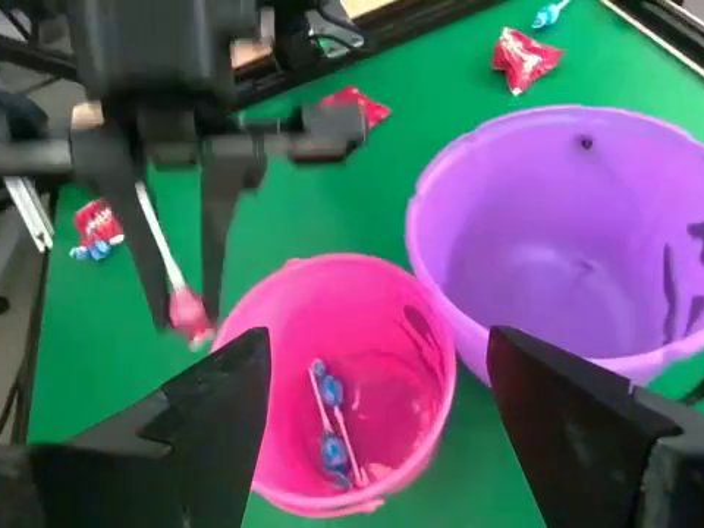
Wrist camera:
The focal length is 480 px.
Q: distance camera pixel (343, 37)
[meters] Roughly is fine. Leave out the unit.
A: 0.60
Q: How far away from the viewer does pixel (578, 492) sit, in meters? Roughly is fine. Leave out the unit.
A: 0.07
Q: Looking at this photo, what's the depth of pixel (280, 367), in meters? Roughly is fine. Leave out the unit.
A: 0.34
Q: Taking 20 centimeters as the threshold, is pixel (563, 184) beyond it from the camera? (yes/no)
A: yes
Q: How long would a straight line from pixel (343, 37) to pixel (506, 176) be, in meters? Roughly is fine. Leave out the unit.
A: 0.37
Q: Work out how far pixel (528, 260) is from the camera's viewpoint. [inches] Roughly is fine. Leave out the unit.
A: 15
